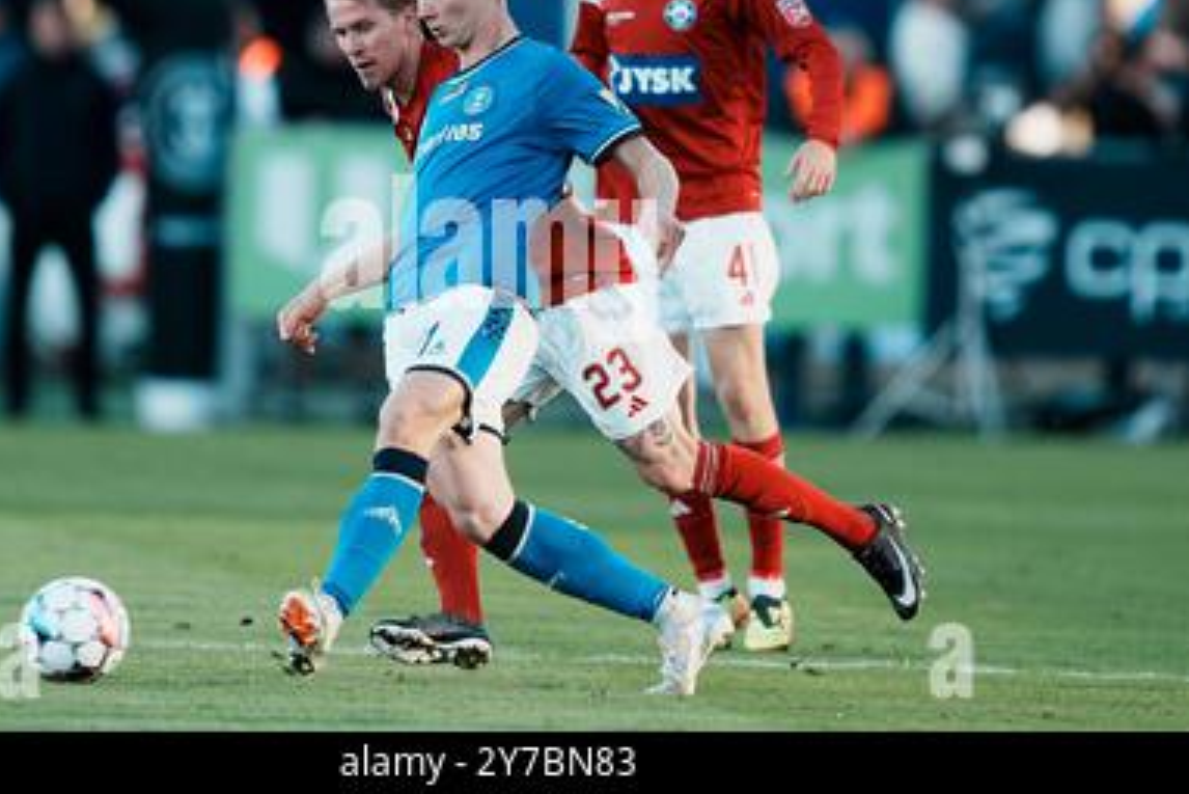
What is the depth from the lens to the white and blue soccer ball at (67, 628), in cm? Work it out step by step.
Opposite edges: (18, 626), (131, 626)
Real span parallel to the image plane ≈ 28.4 cm
Span in the image = 131 − 18 = 113 px
Focal length ≈ 3860 px
Depth = focal length × real span ÷ span in the image = 3860 × 28.4 ÷ 113 = 970.1 cm
